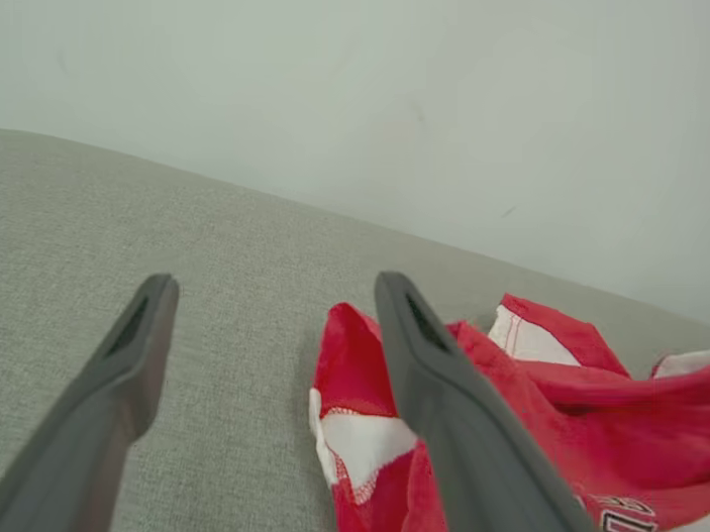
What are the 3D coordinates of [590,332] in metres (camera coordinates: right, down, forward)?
(0.141, 0.040, 0.339)

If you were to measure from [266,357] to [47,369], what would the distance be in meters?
0.101

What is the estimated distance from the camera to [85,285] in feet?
0.807

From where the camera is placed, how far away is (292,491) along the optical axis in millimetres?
203

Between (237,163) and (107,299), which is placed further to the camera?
(237,163)

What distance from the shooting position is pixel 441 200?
65.8 cm

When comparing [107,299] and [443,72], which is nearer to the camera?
[107,299]

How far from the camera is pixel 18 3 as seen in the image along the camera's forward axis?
46.6cm

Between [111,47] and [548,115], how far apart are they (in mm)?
511

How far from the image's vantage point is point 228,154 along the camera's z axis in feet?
1.936

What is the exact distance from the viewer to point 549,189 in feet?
2.189

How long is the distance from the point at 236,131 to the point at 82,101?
0.189 m

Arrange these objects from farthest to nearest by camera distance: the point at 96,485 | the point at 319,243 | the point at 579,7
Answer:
the point at 579,7 → the point at 319,243 → the point at 96,485

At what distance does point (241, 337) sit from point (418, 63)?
42.2cm

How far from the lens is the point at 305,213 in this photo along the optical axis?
421 millimetres

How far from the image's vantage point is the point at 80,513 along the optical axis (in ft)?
0.191

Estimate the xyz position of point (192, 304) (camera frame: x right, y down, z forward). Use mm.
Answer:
(-88, 22, 264)
